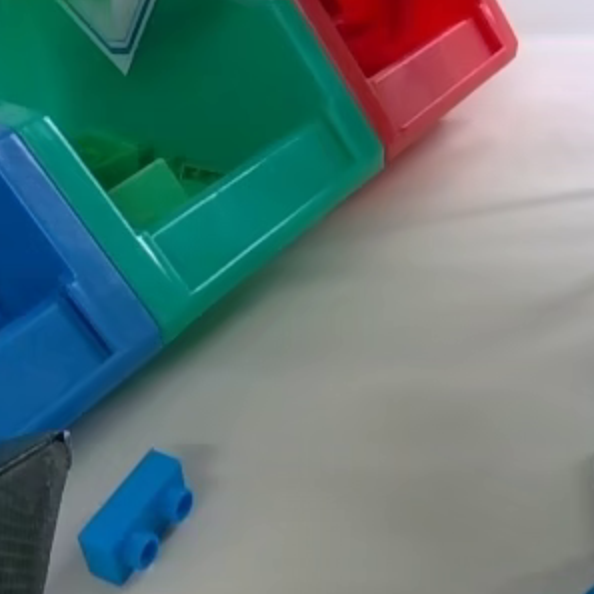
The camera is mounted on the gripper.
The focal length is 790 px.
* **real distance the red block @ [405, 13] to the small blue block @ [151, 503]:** 28 centimetres
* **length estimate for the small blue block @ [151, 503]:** 3 centimetres
